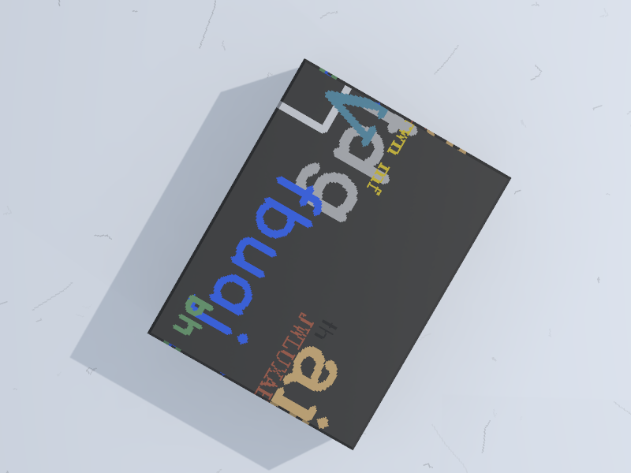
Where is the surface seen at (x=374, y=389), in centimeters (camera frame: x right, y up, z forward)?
(1.5, -4.0, 37.3)

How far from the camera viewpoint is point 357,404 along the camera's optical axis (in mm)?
373

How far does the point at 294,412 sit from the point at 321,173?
0.063 m

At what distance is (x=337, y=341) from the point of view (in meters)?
0.372

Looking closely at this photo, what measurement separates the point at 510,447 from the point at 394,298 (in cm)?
6.4

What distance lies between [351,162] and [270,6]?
0.185ft

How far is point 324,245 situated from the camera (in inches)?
14.60

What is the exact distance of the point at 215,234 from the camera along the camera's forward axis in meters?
0.371

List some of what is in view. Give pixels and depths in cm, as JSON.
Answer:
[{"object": "box", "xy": [329, 255], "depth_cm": 37.1}]

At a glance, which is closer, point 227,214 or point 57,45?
point 227,214

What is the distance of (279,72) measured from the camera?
1.304ft

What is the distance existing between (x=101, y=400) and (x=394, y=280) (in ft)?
0.306

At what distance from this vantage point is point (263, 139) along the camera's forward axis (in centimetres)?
36.9

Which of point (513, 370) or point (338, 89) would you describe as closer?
point (338, 89)

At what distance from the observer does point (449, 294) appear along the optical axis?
1.314 feet

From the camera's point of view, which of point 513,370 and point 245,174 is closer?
point 245,174

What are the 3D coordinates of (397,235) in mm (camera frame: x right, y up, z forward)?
(21, 0, 371)

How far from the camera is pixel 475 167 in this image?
0.370 metres
